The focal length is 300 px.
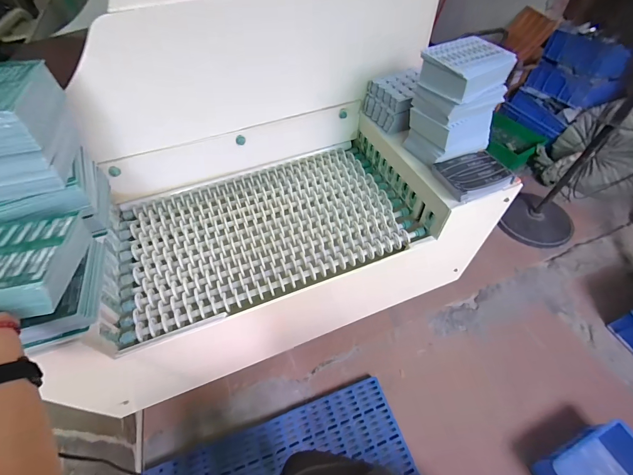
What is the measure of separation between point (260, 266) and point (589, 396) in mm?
1433

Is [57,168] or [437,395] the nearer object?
[57,168]

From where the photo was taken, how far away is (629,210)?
1579mm

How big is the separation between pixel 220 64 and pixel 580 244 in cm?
189.2

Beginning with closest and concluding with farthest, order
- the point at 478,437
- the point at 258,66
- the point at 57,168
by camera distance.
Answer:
the point at 57,168 < the point at 258,66 < the point at 478,437

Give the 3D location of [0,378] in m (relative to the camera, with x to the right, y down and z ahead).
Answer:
(-0.334, 0.150, 0.317)

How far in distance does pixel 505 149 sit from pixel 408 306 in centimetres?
138.9

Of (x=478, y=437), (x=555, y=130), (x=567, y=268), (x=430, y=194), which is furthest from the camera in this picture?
(x=555, y=130)

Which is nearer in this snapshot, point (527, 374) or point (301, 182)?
point (301, 182)

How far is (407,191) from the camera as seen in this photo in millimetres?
749

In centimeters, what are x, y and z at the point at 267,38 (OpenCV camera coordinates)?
(-11.6, -46.8, 70.5)

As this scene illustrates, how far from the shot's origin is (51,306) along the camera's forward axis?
1.264 ft

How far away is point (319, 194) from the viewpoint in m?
0.798

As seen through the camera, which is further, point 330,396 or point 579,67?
point 579,67

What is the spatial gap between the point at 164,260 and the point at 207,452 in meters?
0.961

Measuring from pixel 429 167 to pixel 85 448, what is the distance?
4.326 ft

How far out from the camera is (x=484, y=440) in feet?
3.981

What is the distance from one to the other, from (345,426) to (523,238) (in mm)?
1320

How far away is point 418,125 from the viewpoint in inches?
26.22

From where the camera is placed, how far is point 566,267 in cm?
151.0

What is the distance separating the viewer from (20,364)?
13.20 inches

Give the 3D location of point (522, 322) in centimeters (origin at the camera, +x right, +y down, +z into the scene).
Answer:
(93.8, 39.0, 136.8)

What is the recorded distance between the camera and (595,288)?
1.358m
